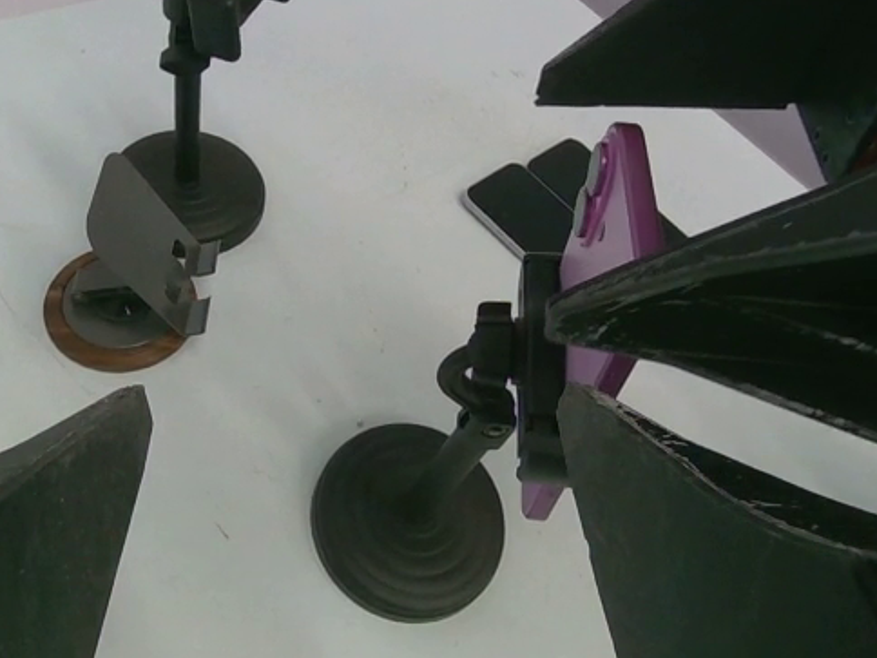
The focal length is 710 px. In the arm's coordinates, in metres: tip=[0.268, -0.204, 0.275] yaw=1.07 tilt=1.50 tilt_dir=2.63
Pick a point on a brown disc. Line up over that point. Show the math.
Brown disc: pixel (111, 359)
Where the gripper would land: (260, 632)
Error right in the image ≈ -0.102 m
Error up in the image ≈ 0.146 m
Image right, in the arm's axes = (cos(yaw), sin(yaw)) = (cos(1.07), sin(1.07)) = (0.480, 0.877)
Image up, in the arm's axes = (-sin(yaw), cos(yaw)) = (-0.877, 0.480)
Move = error right × image right + error up × image up = -0.102 × (0.480, 0.877) + 0.146 × (-0.877, 0.480) = (-0.177, -0.019) m
New position = tip + move = (0.268, -0.204) + (-0.177, -0.019) = (0.091, -0.223) m
Length of the move = √((-0.177)² + (-0.019)²) = 0.178 m
Lined up already (within 0.02 m)? 0.178 ≥ 0.02, so no
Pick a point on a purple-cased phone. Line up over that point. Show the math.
Purple-cased phone: pixel (615, 218)
Where the gripper would land: (260, 632)
Error right in the image ≈ 0.071 m
Error up in the image ≈ 0.055 m
Image right, in the arm's axes = (cos(yaw), sin(yaw)) = (cos(1.07), sin(1.07)) = (0.480, 0.877)
Image up, in the arm's axes = (-sin(yaw), cos(yaw)) = (-0.877, 0.480)
Move = error right × image right + error up × image up = 0.071 × (0.480, 0.877) + 0.055 × (-0.877, 0.480) = (-0.014, 0.089) m
New position = tip + move = (0.268, -0.204) + (-0.014, 0.089) = (0.254, -0.115) m
Length of the move = √((-0.014)² + 0.089²) = 0.090 m
Lined up already (within 0.02 m)? 0.090 ≥ 0.02, so no
